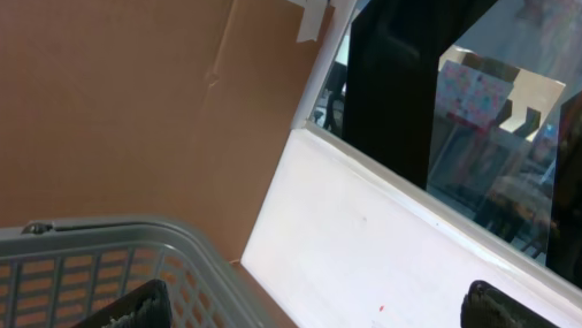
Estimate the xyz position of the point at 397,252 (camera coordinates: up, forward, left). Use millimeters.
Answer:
(-153, 632, -184)

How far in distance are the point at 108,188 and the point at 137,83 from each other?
0.17m

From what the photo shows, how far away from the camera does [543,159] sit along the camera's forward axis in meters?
0.52

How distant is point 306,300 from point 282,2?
0.57 m

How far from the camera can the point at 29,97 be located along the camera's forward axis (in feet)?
1.51

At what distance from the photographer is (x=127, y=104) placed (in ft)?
1.77

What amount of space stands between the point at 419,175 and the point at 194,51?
0.42m

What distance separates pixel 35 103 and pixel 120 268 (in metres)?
0.22

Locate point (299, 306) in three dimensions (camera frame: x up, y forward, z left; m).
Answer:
(-0.298, 0.774, -0.019)

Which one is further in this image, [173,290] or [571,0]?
[571,0]

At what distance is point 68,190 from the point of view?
546 millimetres

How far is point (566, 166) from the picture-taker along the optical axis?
50.3 cm

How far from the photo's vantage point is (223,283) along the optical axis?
1.339 ft

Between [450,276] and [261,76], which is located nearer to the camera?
[450,276]

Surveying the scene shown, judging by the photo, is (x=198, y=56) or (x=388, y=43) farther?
(x=388, y=43)

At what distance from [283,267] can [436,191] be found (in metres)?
0.37

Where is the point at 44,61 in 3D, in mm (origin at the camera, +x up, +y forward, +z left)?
(119, 452, 287)

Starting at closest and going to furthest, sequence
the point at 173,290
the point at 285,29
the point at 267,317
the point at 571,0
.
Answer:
the point at 267,317, the point at 173,290, the point at 571,0, the point at 285,29

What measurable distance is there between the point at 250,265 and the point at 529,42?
705mm

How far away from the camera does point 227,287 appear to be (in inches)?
15.90

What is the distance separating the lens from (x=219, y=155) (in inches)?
27.41

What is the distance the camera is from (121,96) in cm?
52.8

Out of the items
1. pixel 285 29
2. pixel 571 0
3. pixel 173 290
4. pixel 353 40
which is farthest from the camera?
pixel 353 40
